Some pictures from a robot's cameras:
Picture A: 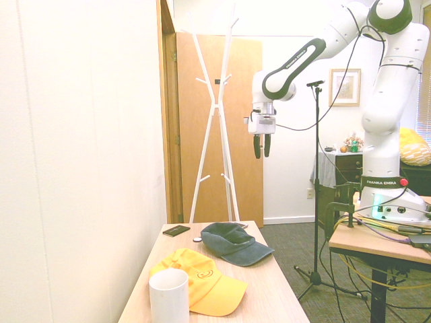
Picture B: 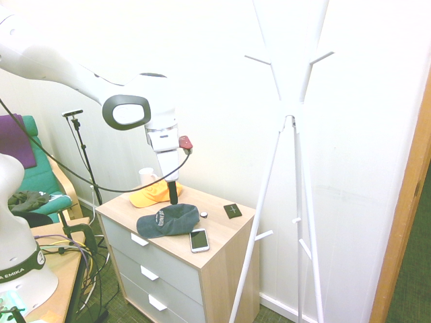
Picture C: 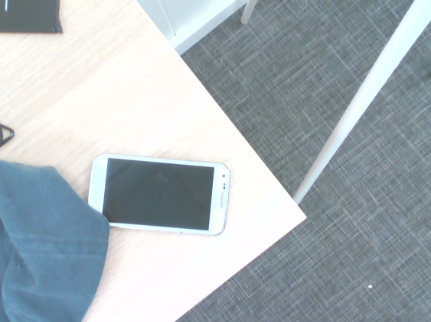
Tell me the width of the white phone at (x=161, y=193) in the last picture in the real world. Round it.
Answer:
3 inches
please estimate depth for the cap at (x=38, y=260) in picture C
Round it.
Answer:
16 inches
